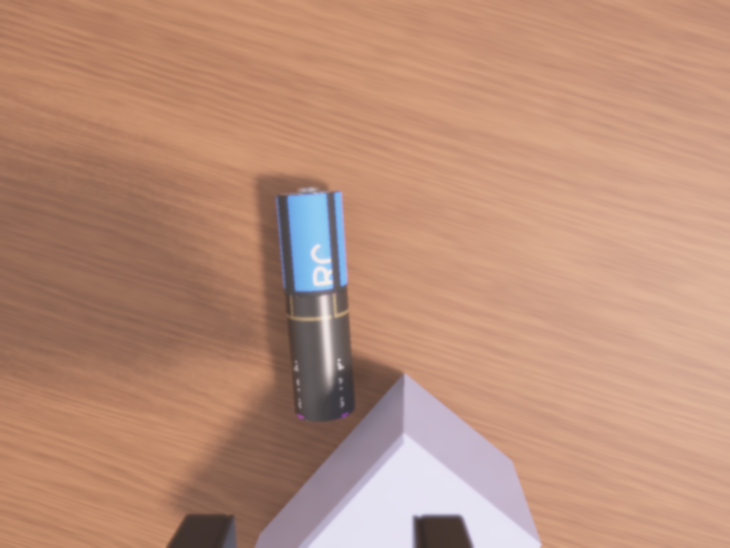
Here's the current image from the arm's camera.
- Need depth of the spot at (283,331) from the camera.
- Looks like 0.184 meters.
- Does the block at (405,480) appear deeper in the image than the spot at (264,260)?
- Nope
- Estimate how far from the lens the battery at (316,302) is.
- Its depth is about 0.163 meters.
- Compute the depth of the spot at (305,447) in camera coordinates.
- Looks like 0.191 meters.
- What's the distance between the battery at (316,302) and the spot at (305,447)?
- Around 0.056 meters, point to point.
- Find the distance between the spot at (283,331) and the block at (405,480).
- Best guess: 0.064 meters.
